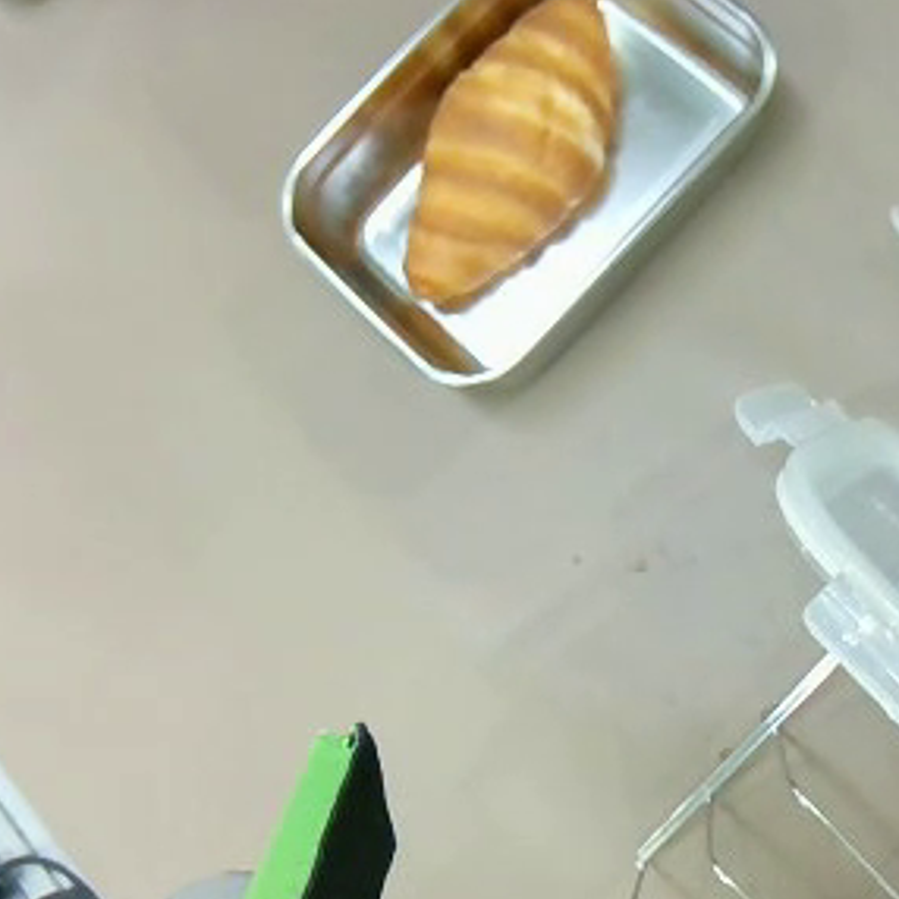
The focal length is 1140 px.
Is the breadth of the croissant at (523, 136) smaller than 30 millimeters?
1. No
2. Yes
1
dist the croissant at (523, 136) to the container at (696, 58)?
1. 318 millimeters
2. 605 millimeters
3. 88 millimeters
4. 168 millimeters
3
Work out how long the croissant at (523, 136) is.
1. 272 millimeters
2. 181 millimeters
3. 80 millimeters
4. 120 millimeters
4
